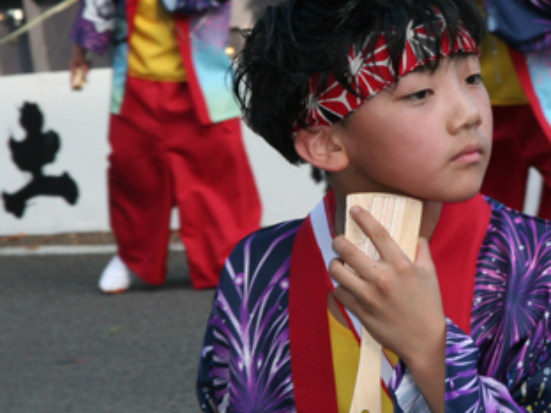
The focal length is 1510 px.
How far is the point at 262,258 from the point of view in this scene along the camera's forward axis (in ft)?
6.18

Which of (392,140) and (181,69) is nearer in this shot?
(392,140)

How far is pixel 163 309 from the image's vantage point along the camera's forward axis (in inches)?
266

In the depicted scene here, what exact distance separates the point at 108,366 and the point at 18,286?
1.96m

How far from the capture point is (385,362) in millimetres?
1668

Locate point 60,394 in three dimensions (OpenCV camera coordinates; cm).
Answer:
(-77, 67, 547)

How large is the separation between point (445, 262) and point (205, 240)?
536 centimetres

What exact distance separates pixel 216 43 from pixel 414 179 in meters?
5.26

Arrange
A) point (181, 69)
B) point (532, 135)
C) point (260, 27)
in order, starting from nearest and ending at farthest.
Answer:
point (260, 27) → point (532, 135) → point (181, 69)

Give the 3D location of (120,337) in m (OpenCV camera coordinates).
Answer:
(-0.63, 0.54, 6.28)

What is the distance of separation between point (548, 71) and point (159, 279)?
3245 mm

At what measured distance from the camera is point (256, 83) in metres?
1.82

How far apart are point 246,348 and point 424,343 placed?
1.22 feet

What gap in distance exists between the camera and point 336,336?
69.4 inches

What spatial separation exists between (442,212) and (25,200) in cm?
752

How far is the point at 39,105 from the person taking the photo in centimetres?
891

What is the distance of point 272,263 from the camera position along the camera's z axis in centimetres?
187

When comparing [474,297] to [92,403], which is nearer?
[474,297]

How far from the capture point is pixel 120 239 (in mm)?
7167

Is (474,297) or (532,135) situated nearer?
(474,297)

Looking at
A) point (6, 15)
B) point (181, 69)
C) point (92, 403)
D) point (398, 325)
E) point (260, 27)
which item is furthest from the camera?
point (6, 15)

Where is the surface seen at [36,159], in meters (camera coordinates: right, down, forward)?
(-1.40, -0.28, 9.00)

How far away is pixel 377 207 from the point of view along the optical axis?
157cm
